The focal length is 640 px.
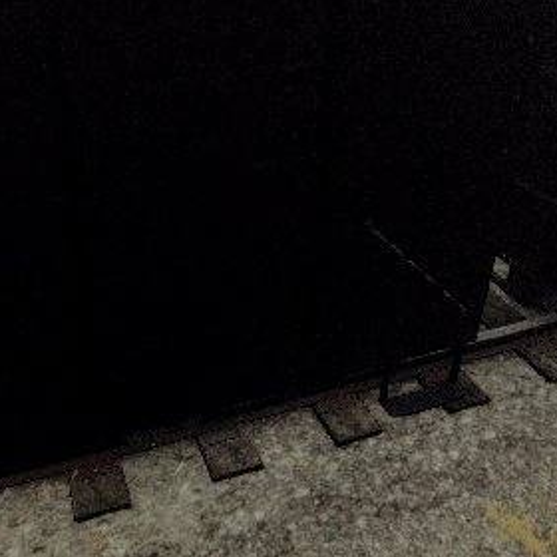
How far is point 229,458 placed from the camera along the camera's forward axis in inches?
206

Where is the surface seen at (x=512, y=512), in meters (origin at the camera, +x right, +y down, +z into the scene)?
(1.58, 1.60, 5.44)

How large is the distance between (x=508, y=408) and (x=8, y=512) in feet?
13.4

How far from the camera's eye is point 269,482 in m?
5.18

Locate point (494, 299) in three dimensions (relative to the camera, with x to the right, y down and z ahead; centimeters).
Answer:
(207, 12, 715)

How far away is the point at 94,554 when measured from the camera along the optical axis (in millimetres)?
4510

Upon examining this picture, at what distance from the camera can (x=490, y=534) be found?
5275 mm

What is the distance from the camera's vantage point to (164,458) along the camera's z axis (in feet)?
17.1

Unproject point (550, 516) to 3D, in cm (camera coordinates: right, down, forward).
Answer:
(184, 161, 545)

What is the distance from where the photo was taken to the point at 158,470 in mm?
5139

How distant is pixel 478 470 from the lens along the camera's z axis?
5.62 m

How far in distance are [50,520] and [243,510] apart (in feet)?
4.53

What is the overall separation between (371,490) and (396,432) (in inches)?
22.7

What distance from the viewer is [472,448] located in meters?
5.71

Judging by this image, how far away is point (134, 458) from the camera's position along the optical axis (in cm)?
519
